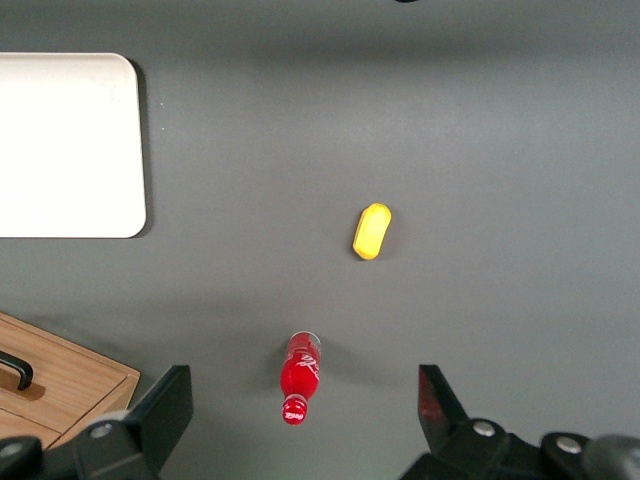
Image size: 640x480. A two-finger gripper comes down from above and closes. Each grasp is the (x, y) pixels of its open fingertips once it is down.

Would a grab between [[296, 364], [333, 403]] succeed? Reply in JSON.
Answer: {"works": false, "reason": "misses"}

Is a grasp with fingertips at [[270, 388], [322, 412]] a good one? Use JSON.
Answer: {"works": true}

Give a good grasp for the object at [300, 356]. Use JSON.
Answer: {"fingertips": [[278, 381], [318, 418]]}

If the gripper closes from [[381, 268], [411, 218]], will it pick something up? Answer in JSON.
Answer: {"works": false, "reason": "misses"}

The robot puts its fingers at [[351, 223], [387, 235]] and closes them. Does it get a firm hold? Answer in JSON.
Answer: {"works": true}

